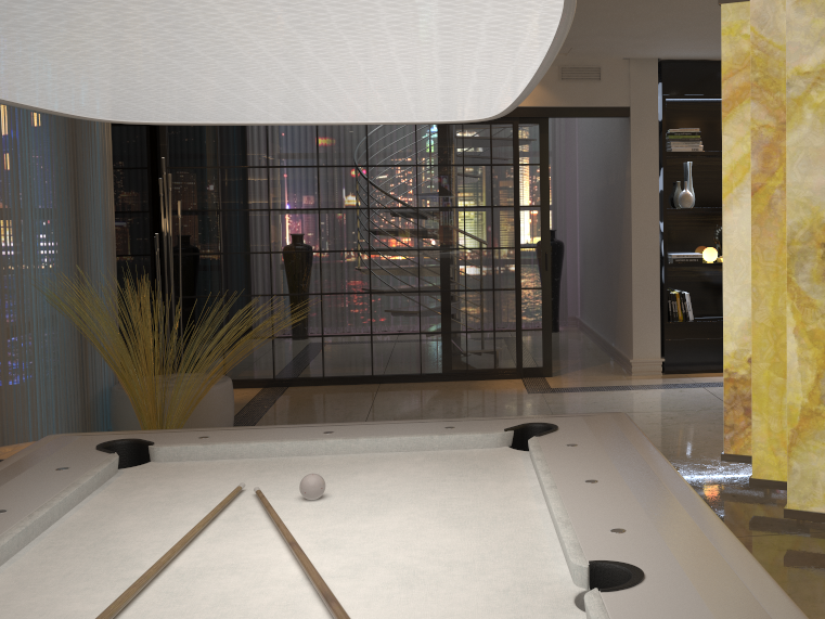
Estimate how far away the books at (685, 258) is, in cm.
817.7
